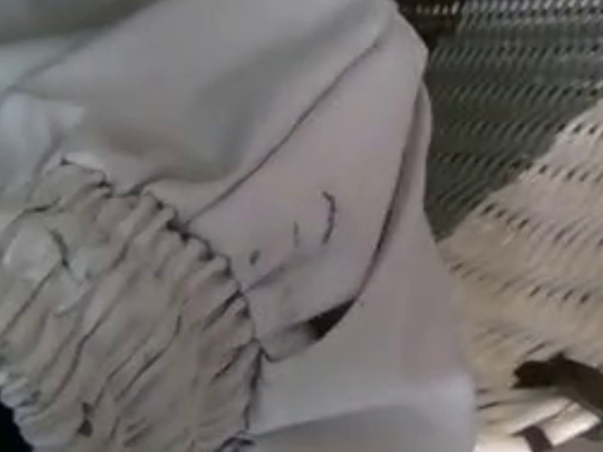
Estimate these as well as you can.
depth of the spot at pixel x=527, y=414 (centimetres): 20.1
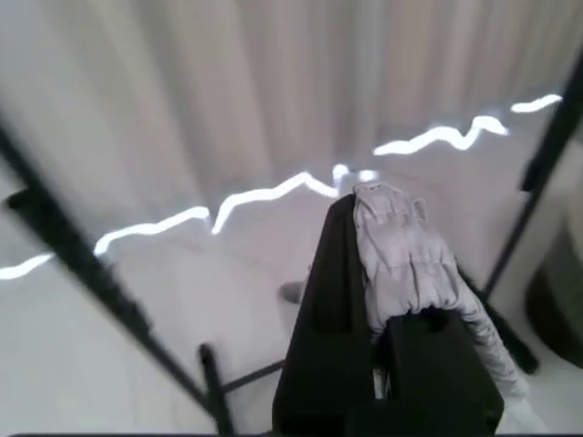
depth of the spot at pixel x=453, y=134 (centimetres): 149.9
